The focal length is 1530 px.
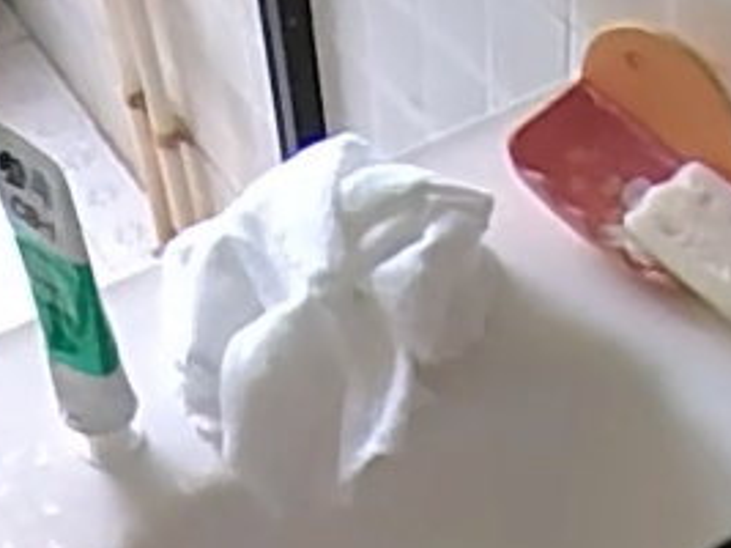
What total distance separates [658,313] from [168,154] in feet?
4.324

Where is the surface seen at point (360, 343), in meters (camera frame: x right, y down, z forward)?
(-0.003, 0.035, 0.755)

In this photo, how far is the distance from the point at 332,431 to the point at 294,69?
2.586 ft

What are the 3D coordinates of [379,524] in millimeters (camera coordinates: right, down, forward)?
(6, 120, 727)

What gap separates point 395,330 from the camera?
750 mm

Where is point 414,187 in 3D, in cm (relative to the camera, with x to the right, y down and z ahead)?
(2.5, -4.4, 78.3)

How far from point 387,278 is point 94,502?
0.179m

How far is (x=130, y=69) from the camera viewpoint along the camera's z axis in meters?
1.983

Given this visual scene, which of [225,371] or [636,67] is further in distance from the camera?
[636,67]

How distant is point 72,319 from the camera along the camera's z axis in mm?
672

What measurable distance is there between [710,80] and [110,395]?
34.2 centimetres

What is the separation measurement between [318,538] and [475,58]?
47.6cm

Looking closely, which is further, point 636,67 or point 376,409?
point 636,67

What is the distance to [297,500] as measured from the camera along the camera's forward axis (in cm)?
72.7

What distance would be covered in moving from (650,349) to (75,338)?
292 mm

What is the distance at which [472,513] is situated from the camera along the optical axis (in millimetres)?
730

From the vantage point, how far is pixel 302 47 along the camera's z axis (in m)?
1.423

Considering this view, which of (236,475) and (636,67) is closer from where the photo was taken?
(236,475)

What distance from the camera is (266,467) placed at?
0.731 metres

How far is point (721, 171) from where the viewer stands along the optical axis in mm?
806

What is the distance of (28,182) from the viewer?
632mm
